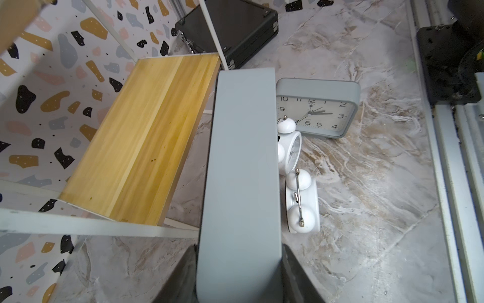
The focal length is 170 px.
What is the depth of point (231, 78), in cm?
11.3
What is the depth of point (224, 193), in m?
0.088
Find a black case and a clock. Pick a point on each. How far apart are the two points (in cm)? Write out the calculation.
Black case: pixel (246, 25), depth ≈ 47.6 cm
Clock: pixel (320, 103), depth ≈ 30.3 cm
Difference in the image plane ≈ 28.6 cm
Depth difference = 47.6 − 30.3 = 17.3 cm
Straight-line distance = √(difference in the image plane² + depth difference²) = √(28.6² + 17.3²) = 33.4 cm
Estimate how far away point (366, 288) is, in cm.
25.8
